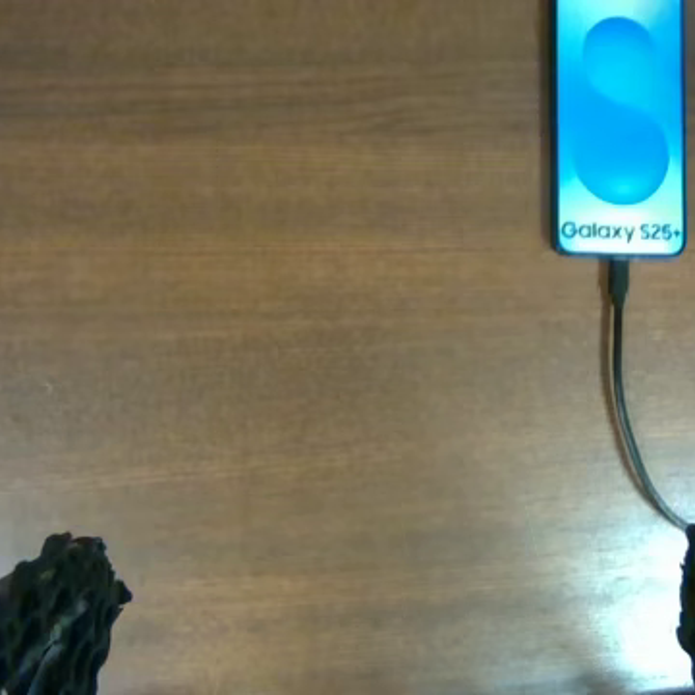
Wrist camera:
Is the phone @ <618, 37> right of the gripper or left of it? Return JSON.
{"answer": "right"}

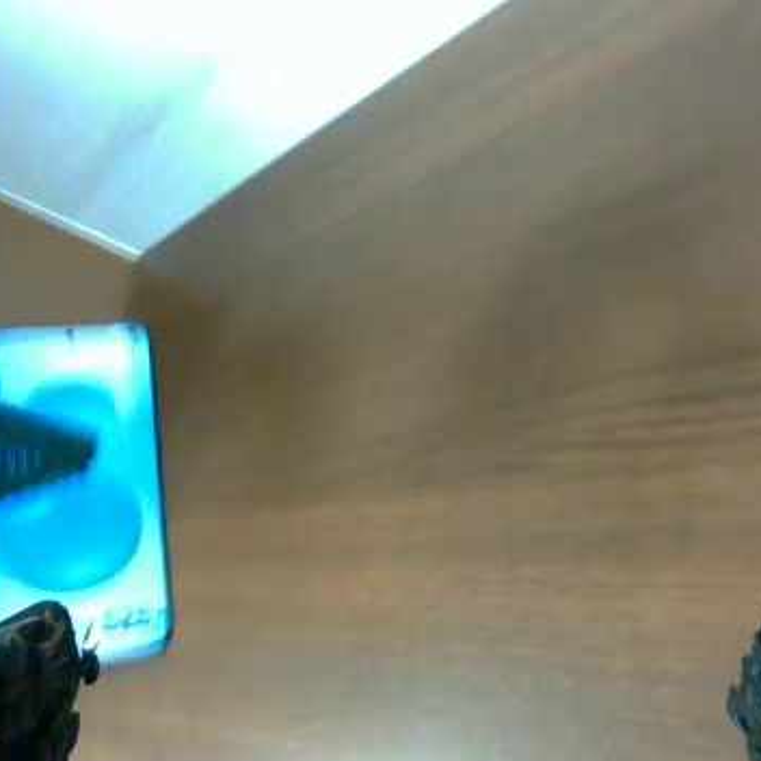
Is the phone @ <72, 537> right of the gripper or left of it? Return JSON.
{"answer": "left"}

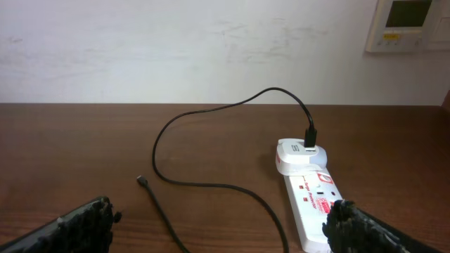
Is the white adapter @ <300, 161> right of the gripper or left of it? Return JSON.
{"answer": "right"}

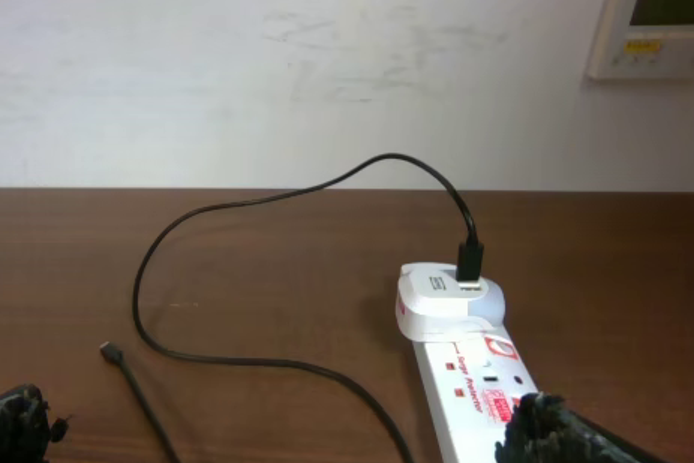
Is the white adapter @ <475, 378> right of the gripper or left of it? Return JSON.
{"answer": "right"}

